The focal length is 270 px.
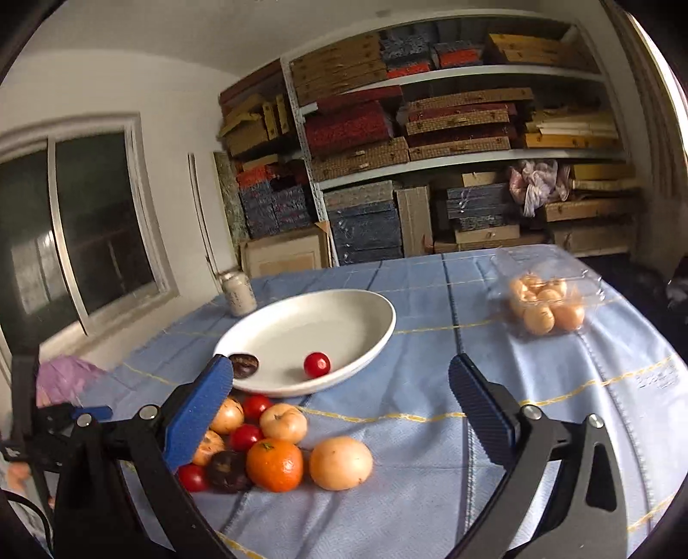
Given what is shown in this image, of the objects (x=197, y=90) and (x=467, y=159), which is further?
(x=197, y=90)

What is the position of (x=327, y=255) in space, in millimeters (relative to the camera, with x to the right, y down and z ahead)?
(-68, -153, 1472)

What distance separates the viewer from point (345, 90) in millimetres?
1146

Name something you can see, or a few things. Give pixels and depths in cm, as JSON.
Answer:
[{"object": "white plate", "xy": [301, 326], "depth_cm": 43.2}, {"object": "dark wrinkled fruit", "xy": [244, 365], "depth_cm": 30.9}, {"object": "small red tomato", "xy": [317, 365], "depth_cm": 28.3}, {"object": "pale drink can", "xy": [238, 292], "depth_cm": 54.5}]

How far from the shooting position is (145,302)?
1.18 m

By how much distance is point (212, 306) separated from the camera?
677 mm

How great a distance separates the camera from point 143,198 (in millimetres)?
1174

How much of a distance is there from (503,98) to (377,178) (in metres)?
0.86

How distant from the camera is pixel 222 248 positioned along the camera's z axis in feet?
5.33

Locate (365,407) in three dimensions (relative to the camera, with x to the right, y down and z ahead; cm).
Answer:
(2.5, 12.1, 23.6)

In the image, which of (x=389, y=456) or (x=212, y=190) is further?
(x=212, y=190)

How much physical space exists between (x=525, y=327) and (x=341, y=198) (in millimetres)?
1310

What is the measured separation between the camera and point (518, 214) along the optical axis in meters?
1.07

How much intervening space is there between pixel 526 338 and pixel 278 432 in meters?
0.29

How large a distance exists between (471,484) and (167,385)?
16.63 inches

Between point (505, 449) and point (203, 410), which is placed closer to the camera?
point (505, 449)

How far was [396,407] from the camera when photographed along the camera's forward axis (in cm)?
22.6

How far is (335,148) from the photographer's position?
123.9 cm
